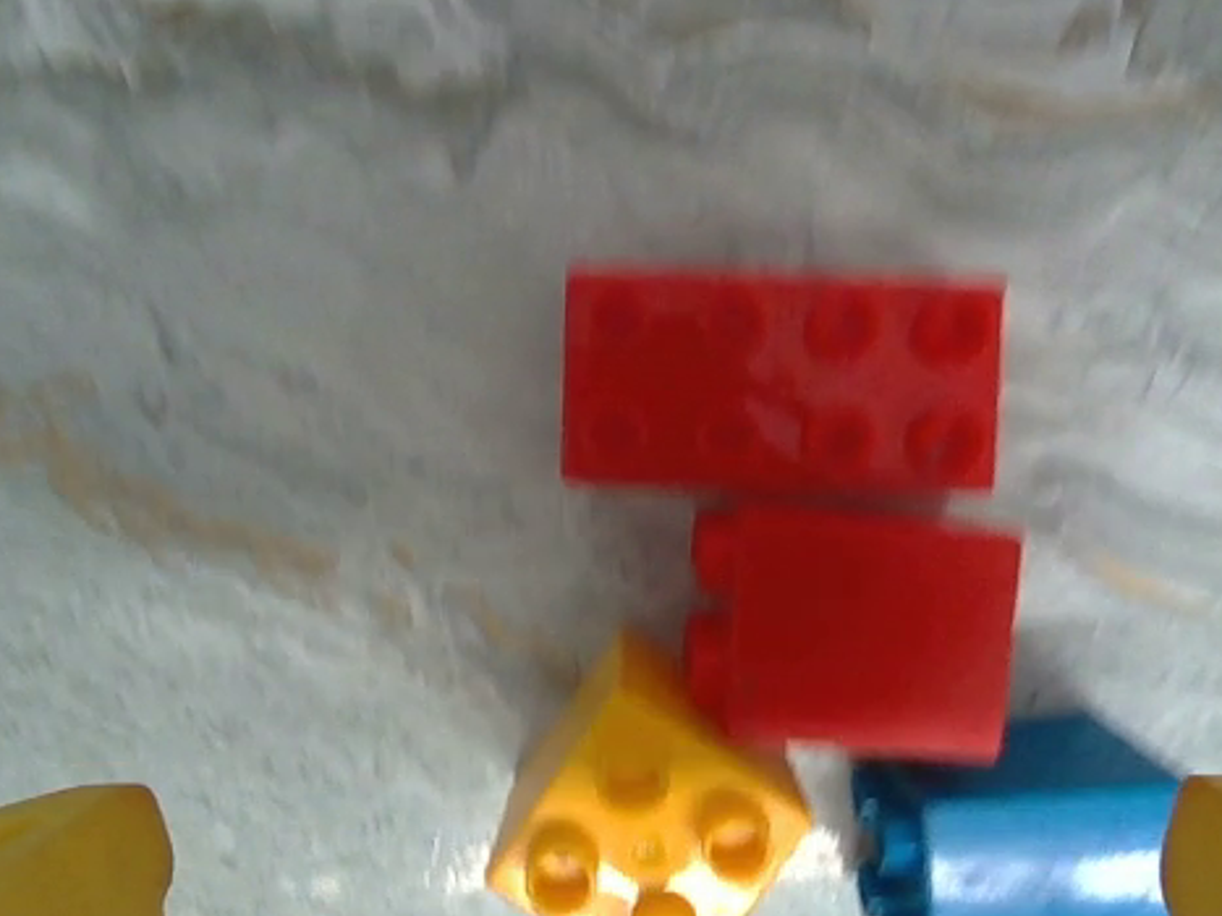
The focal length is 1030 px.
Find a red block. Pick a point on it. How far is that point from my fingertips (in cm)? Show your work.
Where the fingertips would meet: at (660, 840), depth ≈ 9.3 cm
Red block: at (856, 634), depth ≈ 13.8 cm
Ahead = object depth − fingertip depth = 13.8 − 9.3 = 4.5 cm
Right of the fingertips ≈ 2.7 cm
Down from the fingertips ≈ -1.1 cm
Total distance = √(ahead² + right² + down²) = √(4.5² + 2.7² + (-1.1)²) = 5.4 cm
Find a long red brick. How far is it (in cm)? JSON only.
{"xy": [786, 378], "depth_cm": 14.6}
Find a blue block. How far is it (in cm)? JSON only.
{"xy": [1027, 864], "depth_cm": 14.0}
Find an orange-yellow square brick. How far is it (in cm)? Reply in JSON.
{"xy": [647, 817], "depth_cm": 12.8}
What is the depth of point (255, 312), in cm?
16.6
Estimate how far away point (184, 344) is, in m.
0.167
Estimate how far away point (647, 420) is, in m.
0.146
